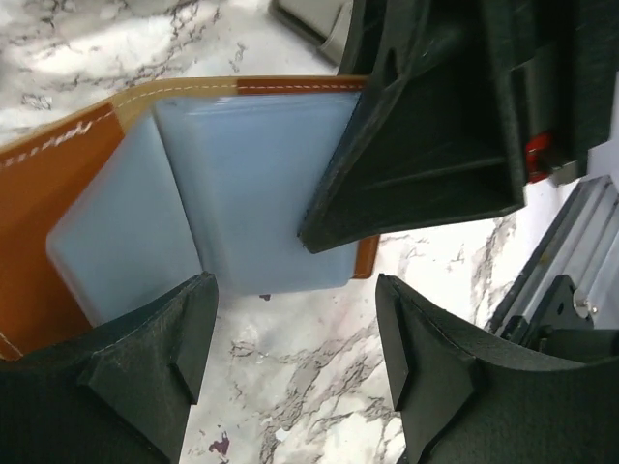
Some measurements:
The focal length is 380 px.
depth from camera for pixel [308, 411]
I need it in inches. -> 8.4 in
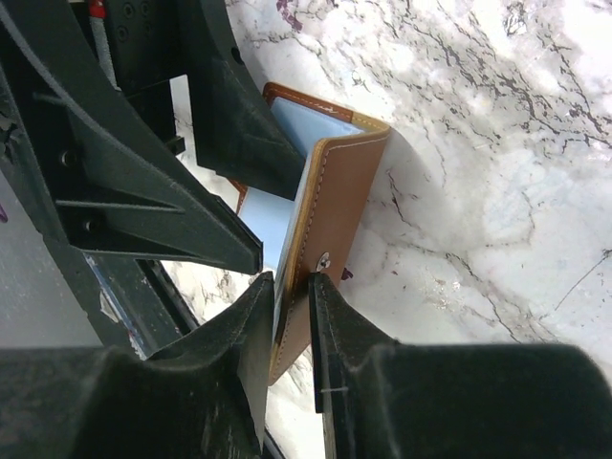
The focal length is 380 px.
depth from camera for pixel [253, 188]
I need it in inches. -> 8.7 in
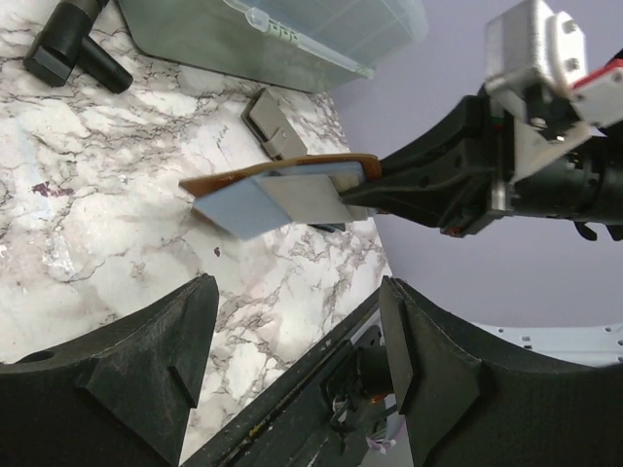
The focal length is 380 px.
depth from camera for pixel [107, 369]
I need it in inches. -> 2.9 in
